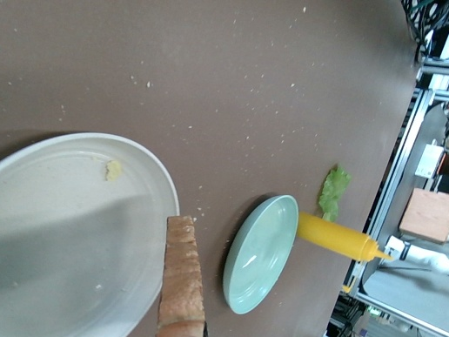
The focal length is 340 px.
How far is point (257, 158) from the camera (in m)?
0.447
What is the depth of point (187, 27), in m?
0.277
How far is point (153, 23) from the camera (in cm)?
25.0
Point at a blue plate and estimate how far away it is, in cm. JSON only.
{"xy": [263, 244], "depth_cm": 54.9}
